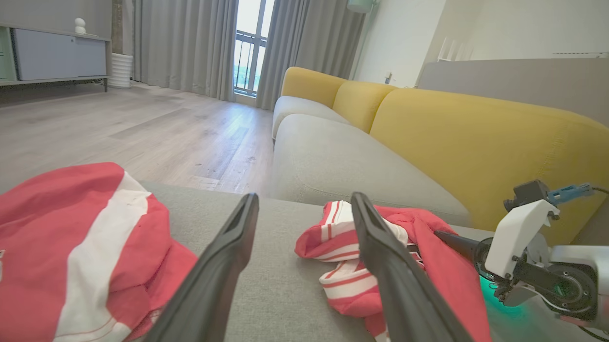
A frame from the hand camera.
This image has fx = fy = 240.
Prompt: How much deeper does pixel (322, 175) sit in the image than the jersey at (342, 281)?
Response: Around 42.1 cm, I think.

Prompt: How far away does pixel (116, 271) sit from the point where this was shot?
Response: I'd estimate 15.8 cm.

Prompt: What distance is there between pixel (322, 175) and the jersey at (342, 281)?
Response: About 43.1 cm.

Prompt: What's the as-the-crow-flies distance from pixel (116, 271) to pixel (263, 274)?
Response: The distance is about 12.4 cm.

Prompt: Estimate how far from the lens pixel (411, 162) is.
Response: 109.9 cm, roughly.

Prompt: what is distance of pixel (55, 273) to the camera
Response: The camera is 15.7 cm from pixel (55, 273).

Prompt: What is the distance between the camera and pixel (495, 139)?
Response: I'd say 71.9 cm.

Prompt: Which one is closer up, pixel (263, 274) or pixel (204, 153)?
Response: Pixel (263, 274), it seems.

